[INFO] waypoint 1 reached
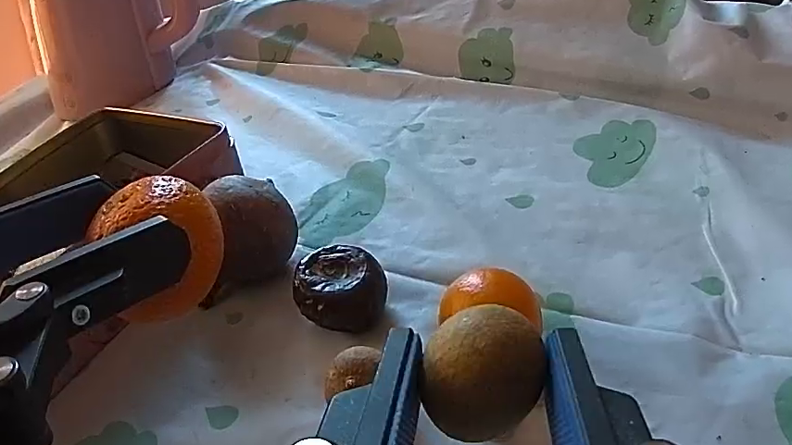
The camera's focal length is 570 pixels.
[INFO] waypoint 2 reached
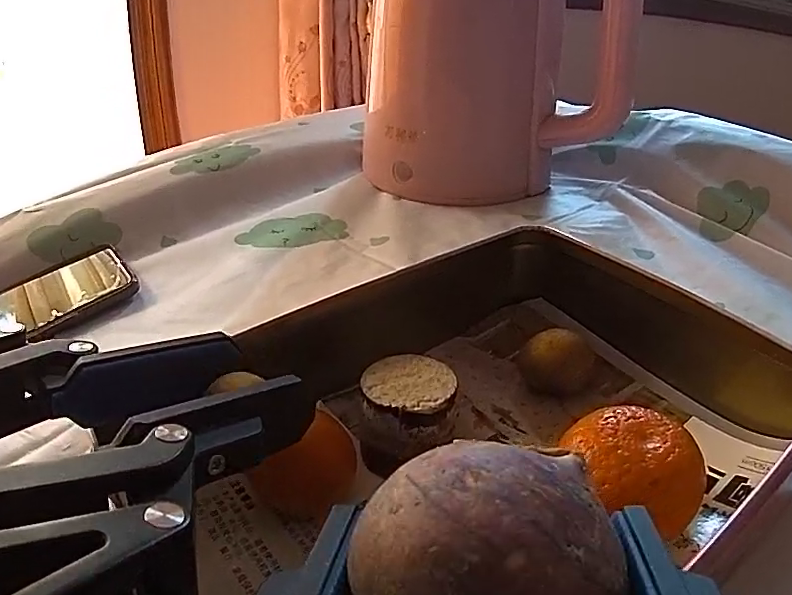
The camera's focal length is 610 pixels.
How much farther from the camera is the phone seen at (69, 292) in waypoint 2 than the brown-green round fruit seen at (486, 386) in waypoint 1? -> 7.2 in
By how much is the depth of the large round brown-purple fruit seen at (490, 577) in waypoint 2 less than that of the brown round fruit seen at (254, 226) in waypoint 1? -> 5.4 in
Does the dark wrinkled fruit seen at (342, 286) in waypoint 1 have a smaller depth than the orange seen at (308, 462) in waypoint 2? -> no
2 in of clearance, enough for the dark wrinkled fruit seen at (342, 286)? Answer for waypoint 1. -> yes
